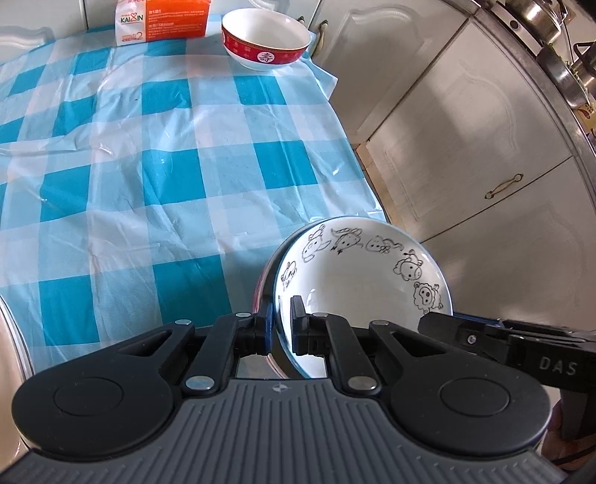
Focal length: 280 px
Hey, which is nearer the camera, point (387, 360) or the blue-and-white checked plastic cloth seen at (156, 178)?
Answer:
Point (387, 360)
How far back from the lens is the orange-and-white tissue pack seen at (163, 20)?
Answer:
25.7 centimeters
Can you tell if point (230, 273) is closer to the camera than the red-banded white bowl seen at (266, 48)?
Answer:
Yes
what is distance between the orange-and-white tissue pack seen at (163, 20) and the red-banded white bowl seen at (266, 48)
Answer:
15.8 centimeters
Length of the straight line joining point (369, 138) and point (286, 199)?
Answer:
83.2 centimeters
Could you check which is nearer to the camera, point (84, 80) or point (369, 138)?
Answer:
Point (84, 80)
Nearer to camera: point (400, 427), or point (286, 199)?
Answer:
Point (400, 427)
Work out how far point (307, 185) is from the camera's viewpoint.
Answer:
27.5 centimeters
